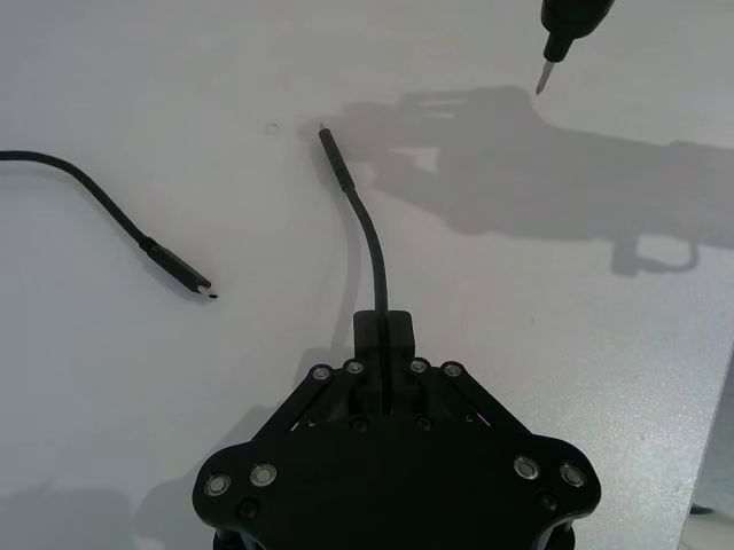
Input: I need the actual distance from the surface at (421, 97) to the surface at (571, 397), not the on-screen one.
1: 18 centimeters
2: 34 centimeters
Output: 1
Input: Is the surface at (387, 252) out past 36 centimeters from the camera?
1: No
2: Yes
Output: 1
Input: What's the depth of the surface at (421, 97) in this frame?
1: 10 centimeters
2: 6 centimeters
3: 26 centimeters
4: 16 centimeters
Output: 3
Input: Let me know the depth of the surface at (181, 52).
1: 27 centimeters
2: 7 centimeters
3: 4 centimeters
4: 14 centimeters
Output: 1
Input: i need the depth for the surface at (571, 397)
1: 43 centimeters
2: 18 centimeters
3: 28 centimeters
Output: 2
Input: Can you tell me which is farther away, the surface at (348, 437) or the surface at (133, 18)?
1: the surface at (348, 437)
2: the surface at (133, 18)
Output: 2
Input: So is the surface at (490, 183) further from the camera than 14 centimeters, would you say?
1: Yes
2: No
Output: 1
